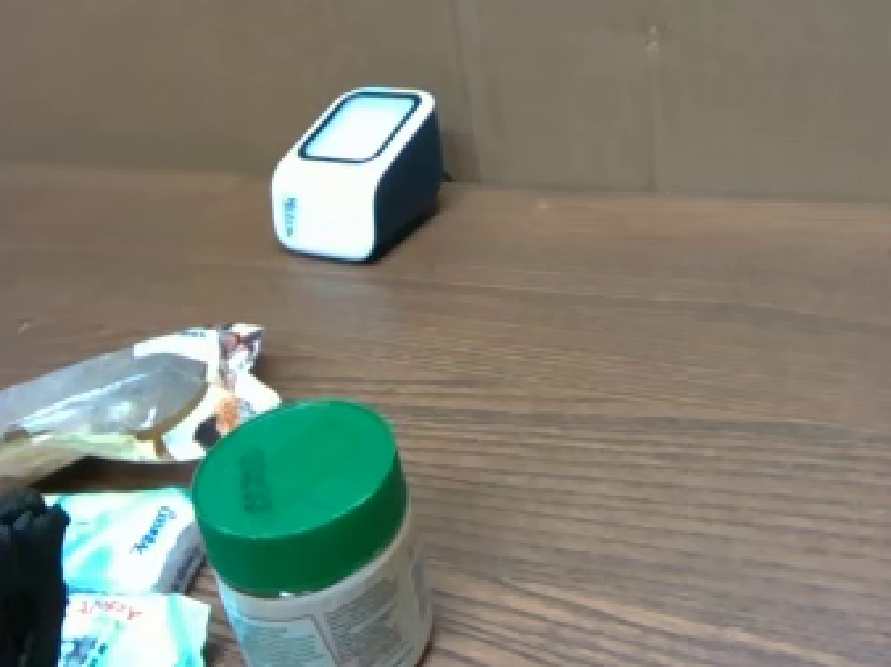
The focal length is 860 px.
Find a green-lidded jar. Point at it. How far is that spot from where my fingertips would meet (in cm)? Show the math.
Where the fingertips would meet: at (510, 539), depth: about 9.5 cm
Green-lidded jar: at (299, 489), depth: about 26.4 cm
Ahead = object depth - fingertip depth = 26.4 - 9.5 = 16.9 cm
Right of the fingertips: about -6.5 cm
Down from the fingertips: about 4.7 cm
Straight-line distance = sqrt(ahead^2 + right^2 + down^2) = sqrt(16.9^2 + (-6.5)^2 + 4.7^2) = 18.7 cm
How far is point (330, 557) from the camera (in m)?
0.252
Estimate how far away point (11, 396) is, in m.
0.389
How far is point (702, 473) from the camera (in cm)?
36.9
